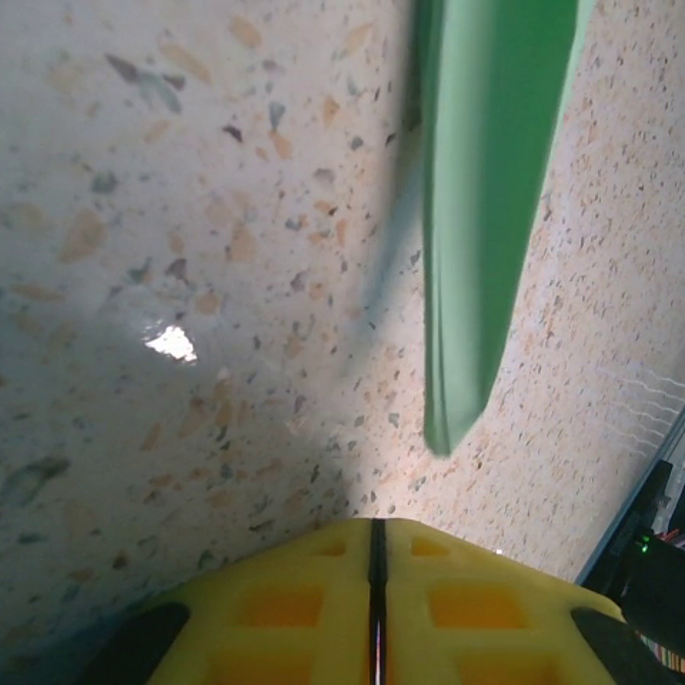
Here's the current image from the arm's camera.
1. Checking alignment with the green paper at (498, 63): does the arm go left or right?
Right.
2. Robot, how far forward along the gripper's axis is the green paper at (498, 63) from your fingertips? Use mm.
Approx. 10 millimetres.
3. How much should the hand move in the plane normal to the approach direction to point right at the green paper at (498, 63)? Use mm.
15 millimetres to the right, 72 millimetres up.
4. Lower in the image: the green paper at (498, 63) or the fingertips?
The fingertips.
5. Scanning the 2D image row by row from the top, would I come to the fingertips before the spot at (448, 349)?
No.
